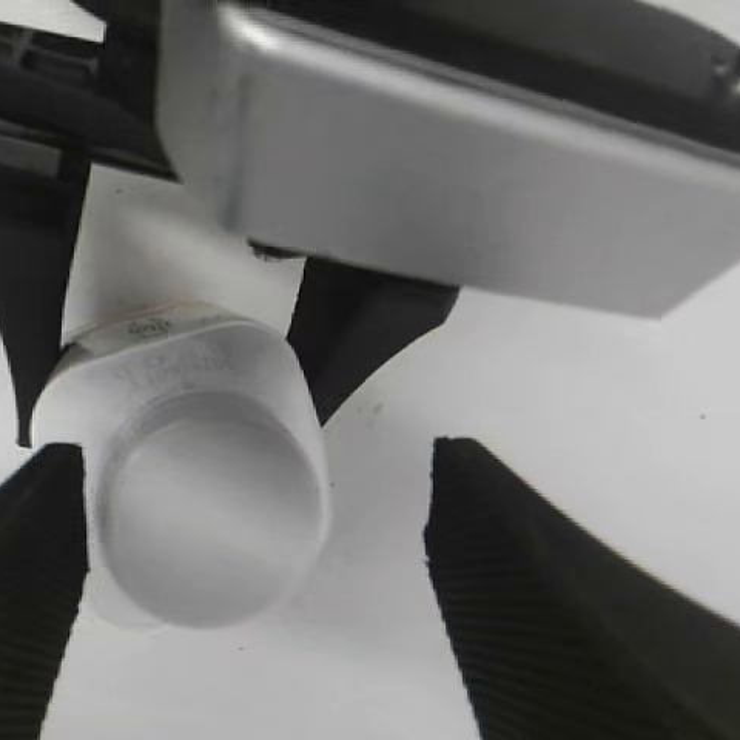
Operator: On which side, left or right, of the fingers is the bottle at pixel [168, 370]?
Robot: The answer is left.
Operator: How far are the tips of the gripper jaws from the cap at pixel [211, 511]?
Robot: Looks like 13 millimeters.
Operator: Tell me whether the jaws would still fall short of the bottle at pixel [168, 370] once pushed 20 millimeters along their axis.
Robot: yes
